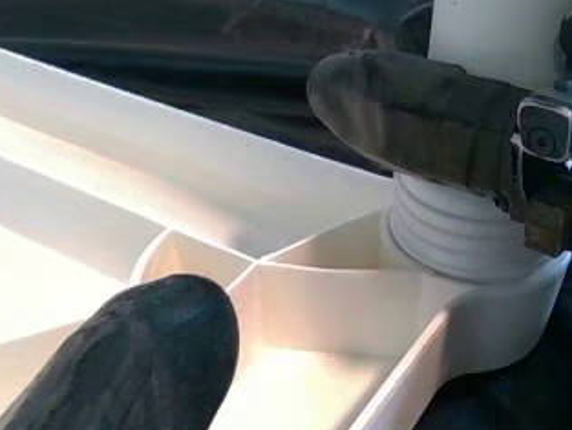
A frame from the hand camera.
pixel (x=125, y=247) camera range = 22.4 centimeters
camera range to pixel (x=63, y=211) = 23.5 centimeters
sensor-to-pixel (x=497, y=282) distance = 19.0 centimeters
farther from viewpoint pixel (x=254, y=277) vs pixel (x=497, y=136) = pixel (x=254, y=277)
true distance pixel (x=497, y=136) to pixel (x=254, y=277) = 7.4 centimeters
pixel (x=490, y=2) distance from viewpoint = 16.7 centimeters
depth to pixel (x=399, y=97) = 16.9 centimeters
